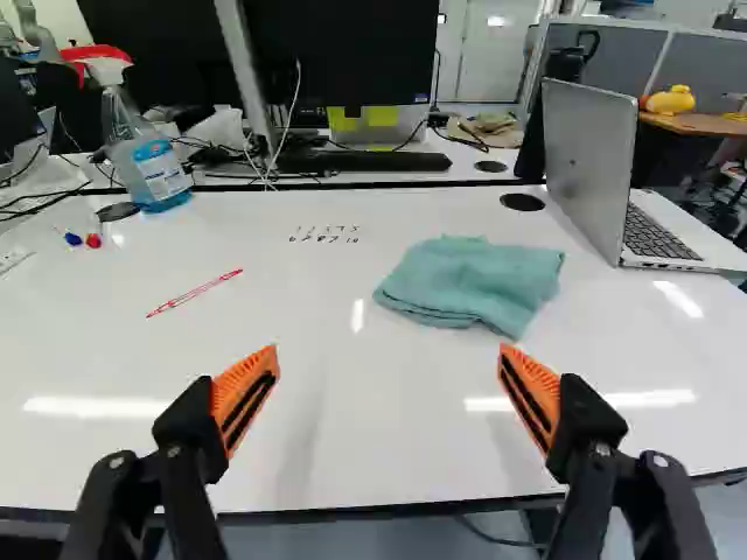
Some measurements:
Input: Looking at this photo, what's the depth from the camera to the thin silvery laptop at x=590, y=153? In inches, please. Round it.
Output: About 15 inches.
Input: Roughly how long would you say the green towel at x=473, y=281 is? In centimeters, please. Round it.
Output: About 20 centimeters.
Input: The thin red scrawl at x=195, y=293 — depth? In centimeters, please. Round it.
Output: About 35 centimeters.
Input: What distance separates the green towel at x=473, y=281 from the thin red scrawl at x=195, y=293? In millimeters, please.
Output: About 344 millimeters.
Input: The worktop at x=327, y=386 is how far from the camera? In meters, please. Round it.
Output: About 0.25 meters.
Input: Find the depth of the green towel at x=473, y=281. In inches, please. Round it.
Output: About 13 inches.
